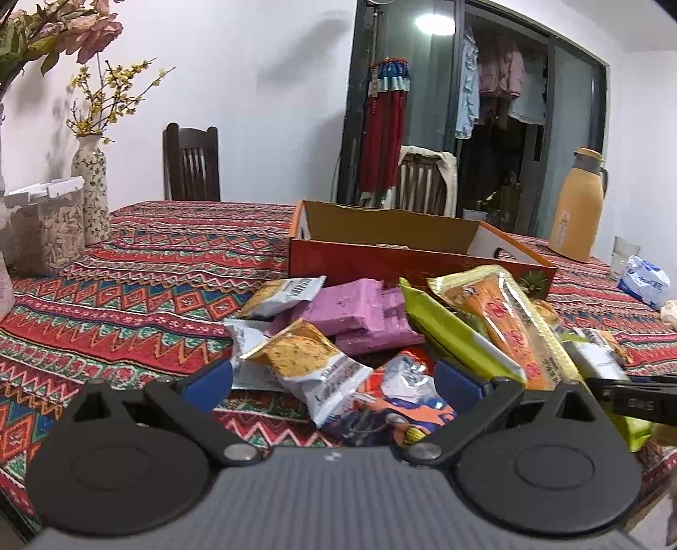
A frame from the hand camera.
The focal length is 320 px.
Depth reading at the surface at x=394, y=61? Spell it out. One hundred thirty-five centimetres.
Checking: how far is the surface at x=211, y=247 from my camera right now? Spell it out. Forty-six centimetres.
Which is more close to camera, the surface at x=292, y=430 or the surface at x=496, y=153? The surface at x=292, y=430.
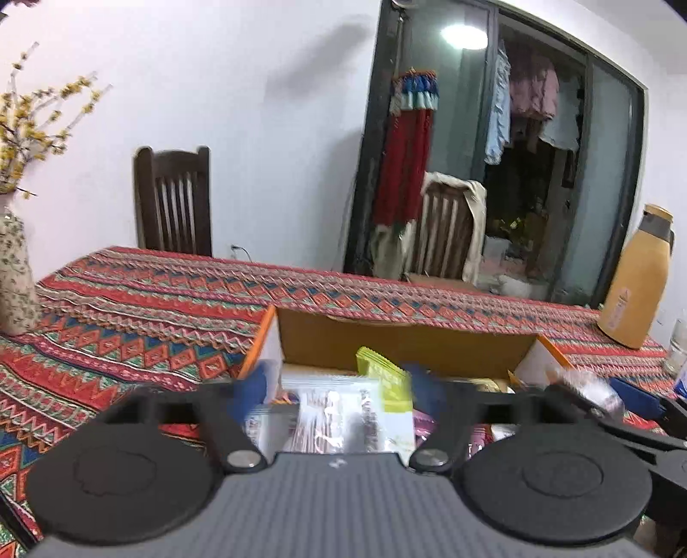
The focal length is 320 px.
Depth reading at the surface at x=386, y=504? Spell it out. Five centimetres.
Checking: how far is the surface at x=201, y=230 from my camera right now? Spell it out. One hundred four centimetres.
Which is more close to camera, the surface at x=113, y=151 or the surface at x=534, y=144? The surface at x=113, y=151.
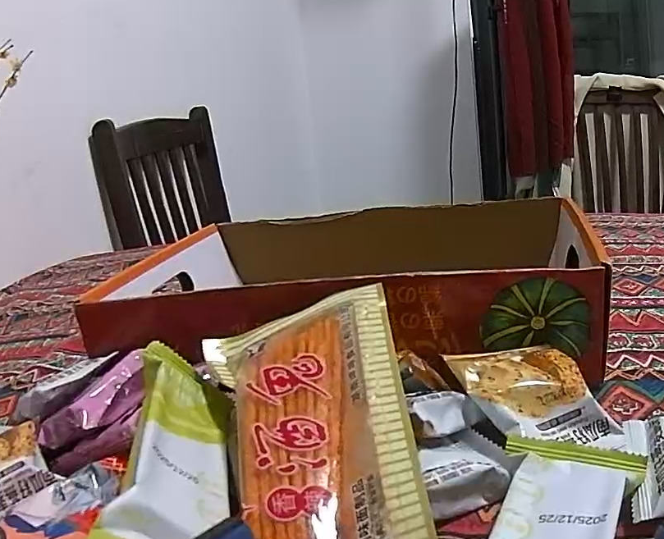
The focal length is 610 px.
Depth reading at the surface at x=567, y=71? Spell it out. One hundred fifty-one centimetres.
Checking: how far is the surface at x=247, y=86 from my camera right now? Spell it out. One hundred seventy-two centimetres.
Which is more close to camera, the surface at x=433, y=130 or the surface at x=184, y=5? The surface at x=184, y=5.
